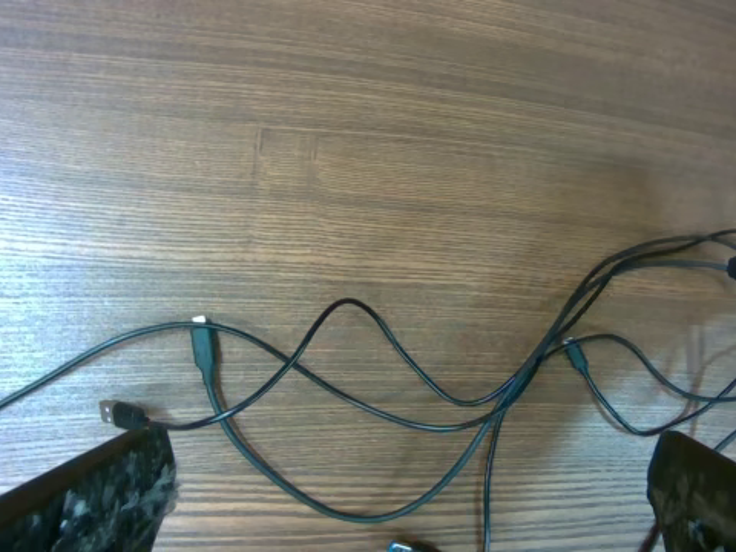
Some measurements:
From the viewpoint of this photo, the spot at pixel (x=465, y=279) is 34.5 cm away.
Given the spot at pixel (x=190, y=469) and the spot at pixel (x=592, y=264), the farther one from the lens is the spot at pixel (x=592, y=264).
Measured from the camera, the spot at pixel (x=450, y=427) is 32.0 cm away.
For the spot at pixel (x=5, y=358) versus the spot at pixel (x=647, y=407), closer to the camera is the spot at pixel (x=5, y=358).
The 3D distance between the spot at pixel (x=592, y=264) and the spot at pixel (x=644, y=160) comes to 11.1 cm.
